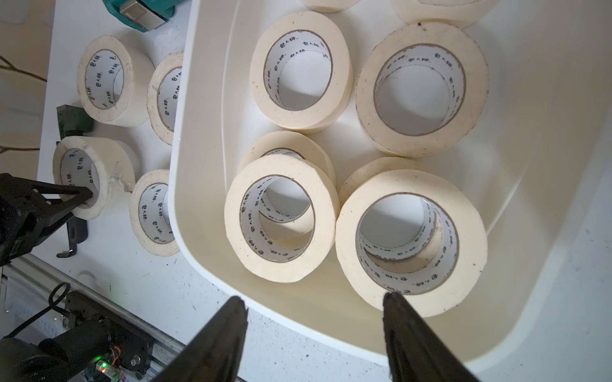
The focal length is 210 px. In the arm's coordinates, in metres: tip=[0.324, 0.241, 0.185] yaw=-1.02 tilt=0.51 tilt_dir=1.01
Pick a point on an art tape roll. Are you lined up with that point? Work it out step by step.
Art tape roll: at (120, 60)
Spot straight below the gripper: (336, 246)
Offset right in the image ≈ -0.318 m
Offset up in the image ≈ 0.219 m
Image right, in the arm's axes = (cos(yaw), sin(yaw)) = (cos(-1.02), sin(-1.02)) = (0.523, -0.852)
Image up, in the arm's axes = (-sin(yaw), cos(yaw)) = (0.852, 0.523)
Move = offset right × image right + offset up × image up = -0.318 × (0.523, -0.852) + 0.219 × (0.852, 0.523) = (0.020, 0.385) m
Goal = tip + move = (0.324, 0.241) + (0.020, 0.385) = (0.344, 0.626) m
Distance to move = √(0.020² + 0.385²) = 0.386 m
Lined up (within 0.02 m)? 0.386 ≥ 0.02, so no
